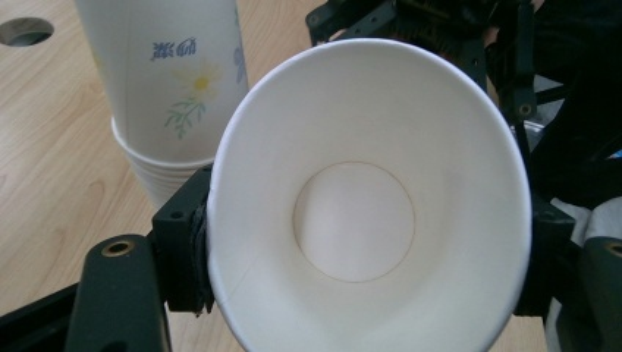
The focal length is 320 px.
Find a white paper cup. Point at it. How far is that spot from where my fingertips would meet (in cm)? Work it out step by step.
Where the fingertips would meet: pixel (339, 194), depth ≈ 11.2 cm
White paper cup: pixel (370, 209), depth ≈ 11.1 cm
Ahead = object depth − fingertip depth = 11.1 − 11.2 = -0.1 cm
Right of the fingertips ≈ 1.1 cm
Down from the fingertips ≈ 0.5 cm
Total distance = √(ahead² + right² + down²) = √((-0.1)² + 1.1² + 0.5²) = 1.2 cm
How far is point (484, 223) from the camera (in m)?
0.076
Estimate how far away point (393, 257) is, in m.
0.105
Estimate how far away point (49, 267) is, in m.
0.204
